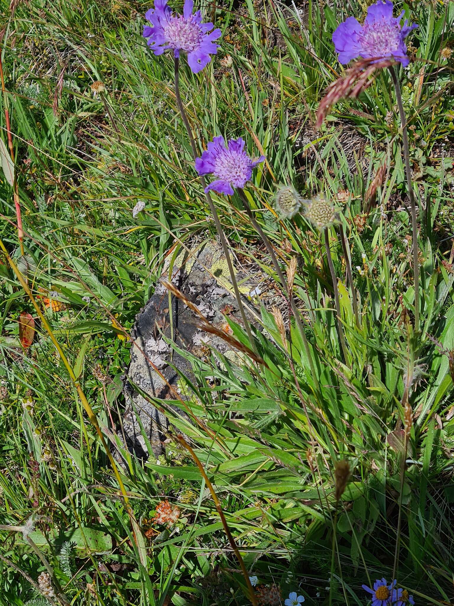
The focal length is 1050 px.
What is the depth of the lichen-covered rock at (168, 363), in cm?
79.9
